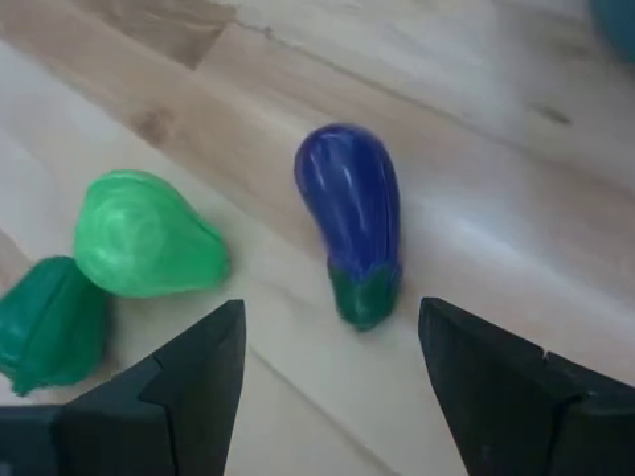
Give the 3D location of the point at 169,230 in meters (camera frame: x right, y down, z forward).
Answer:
(-0.055, -0.003, 0.158)

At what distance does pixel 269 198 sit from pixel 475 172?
0.08 m

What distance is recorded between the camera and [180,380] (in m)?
0.06

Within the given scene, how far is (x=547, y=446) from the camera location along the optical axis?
2.44 inches

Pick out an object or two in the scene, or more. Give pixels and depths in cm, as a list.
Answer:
- purple eggplant [351, 217]: 14.3 cm

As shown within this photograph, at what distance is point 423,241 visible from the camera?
16.4 cm

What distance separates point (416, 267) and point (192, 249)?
0.280 ft

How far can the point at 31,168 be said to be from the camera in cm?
23.6

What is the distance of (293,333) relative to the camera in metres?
0.17

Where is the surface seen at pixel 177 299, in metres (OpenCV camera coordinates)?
(-0.062, 0.027, 0.188)

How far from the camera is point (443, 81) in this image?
0.585 feet

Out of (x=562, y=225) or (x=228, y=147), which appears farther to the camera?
(x=228, y=147)

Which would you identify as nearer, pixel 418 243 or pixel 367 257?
pixel 367 257

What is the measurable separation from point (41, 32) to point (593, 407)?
1.092ft

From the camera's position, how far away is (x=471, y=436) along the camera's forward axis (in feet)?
0.27

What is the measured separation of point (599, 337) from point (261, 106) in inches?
6.34

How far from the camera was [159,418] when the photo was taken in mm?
54

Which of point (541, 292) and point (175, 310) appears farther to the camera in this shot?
point (175, 310)
